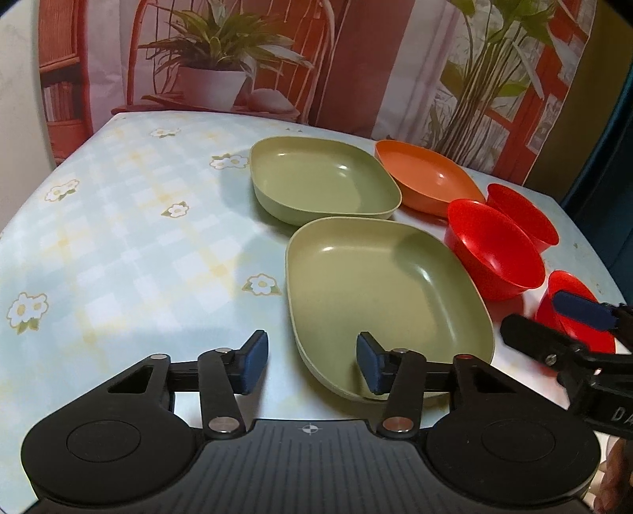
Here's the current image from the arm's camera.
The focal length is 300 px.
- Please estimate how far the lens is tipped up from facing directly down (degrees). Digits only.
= 45
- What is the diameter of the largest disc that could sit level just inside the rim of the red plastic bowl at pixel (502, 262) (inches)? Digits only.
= 4
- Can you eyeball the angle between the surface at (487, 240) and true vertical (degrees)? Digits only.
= 23
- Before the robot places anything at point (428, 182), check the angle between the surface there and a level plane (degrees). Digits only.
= 8
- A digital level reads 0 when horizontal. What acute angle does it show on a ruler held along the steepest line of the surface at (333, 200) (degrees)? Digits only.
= 2
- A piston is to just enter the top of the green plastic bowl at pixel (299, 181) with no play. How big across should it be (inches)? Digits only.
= 6
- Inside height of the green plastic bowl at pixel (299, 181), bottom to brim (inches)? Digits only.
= 1
